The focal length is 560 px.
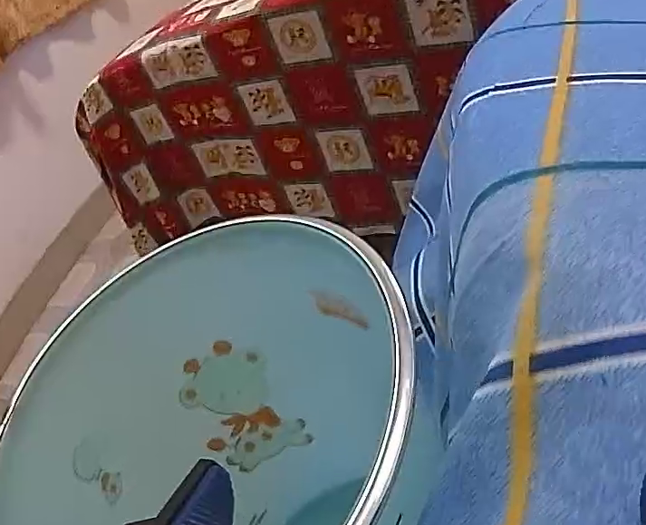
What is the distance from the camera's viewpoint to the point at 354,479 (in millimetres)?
393

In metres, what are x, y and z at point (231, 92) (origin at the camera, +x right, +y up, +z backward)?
(-0.151, 0.265, -0.847)

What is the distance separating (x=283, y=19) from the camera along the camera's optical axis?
724mm

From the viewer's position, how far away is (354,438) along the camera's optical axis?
36.6 cm

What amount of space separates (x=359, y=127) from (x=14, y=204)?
132.8 centimetres

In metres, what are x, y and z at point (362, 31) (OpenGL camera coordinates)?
(0.042, 0.306, -0.697)

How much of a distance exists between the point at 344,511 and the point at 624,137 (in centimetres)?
32.5

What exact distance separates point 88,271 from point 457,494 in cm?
175.4

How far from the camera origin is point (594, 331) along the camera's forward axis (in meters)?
0.14

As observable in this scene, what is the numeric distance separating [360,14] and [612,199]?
603 mm

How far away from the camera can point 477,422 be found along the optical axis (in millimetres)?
153

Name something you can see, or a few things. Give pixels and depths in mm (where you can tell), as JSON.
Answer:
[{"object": "bed", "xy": [390, 30], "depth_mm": 682}, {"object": "pale blue bin", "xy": [200, 447]}]

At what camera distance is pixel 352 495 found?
1.282 ft

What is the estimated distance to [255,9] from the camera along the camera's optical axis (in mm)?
736

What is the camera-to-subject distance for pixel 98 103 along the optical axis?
96.2cm

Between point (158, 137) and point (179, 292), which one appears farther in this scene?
point (158, 137)

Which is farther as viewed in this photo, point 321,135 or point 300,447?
point 321,135

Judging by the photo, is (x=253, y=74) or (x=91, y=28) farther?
(x=91, y=28)
